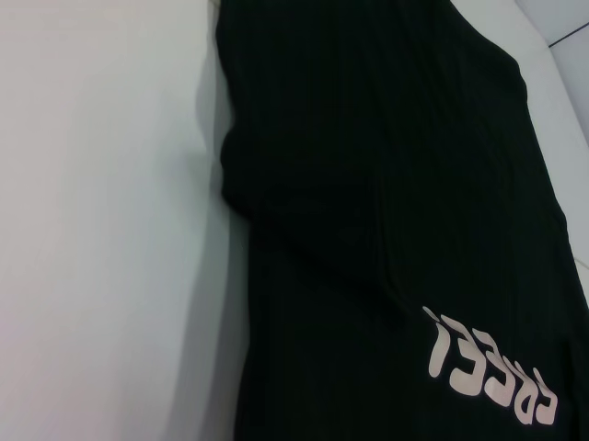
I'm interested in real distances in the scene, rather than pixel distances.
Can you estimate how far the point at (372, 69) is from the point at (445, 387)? That's roughly 24 centimeters.
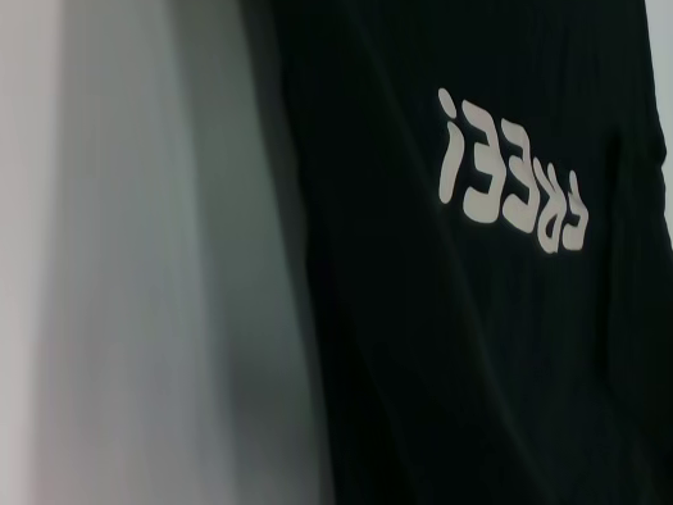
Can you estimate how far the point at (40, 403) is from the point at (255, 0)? That's roughly 13 centimeters.
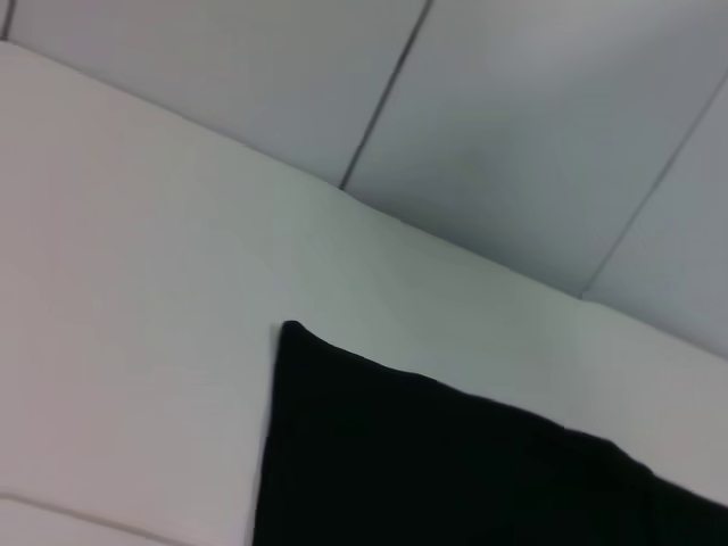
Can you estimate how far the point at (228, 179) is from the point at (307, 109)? That's roughly 15 centimeters.
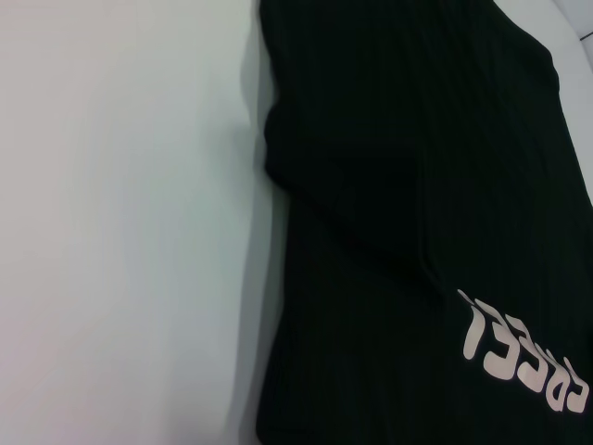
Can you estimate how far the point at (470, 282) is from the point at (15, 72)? That's roughly 29 centimeters.
